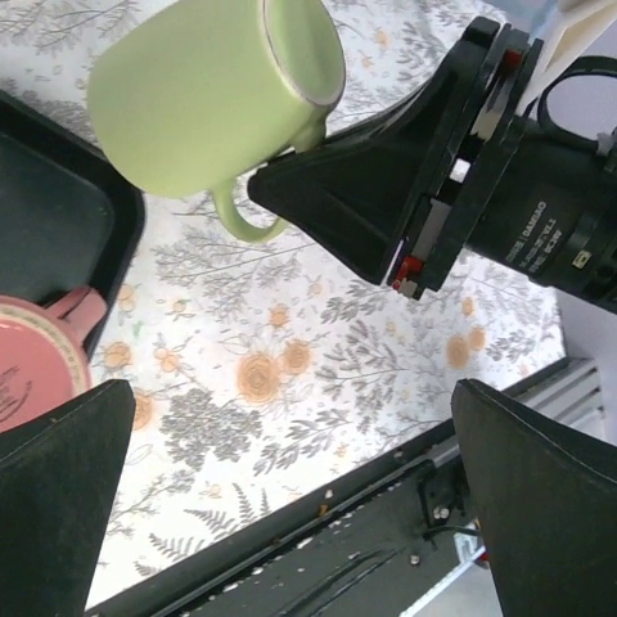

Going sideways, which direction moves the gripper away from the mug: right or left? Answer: right
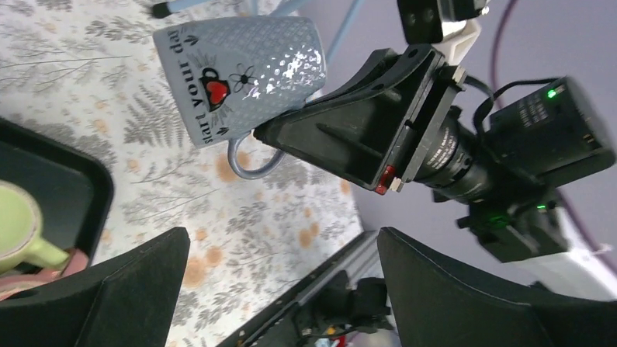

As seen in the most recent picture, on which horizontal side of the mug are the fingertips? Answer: right
